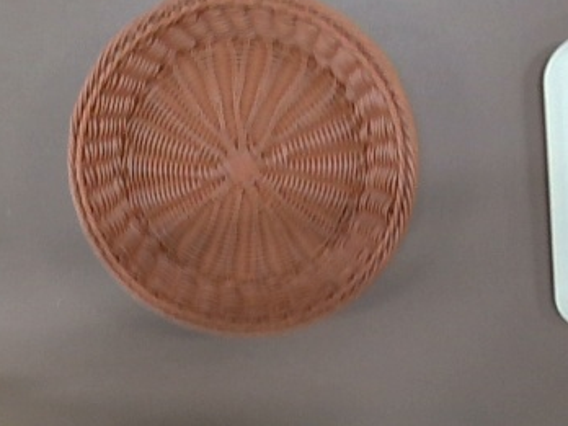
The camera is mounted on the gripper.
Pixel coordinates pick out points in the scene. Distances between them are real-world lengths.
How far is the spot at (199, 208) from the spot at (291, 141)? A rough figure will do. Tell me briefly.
That's roughly 103 mm.

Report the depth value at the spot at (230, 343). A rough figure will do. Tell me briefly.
About 621 mm.

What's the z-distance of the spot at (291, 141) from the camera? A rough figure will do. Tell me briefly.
It's 571 mm away.

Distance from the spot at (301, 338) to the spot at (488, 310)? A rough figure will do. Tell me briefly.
Straight line: 183 mm.

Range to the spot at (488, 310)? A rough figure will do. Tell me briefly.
Roughly 612 mm.

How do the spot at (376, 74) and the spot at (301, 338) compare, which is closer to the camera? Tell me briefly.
I'd say the spot at (376, 74).

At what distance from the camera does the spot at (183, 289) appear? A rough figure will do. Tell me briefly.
Roughly 578 mm from the viewpoint.

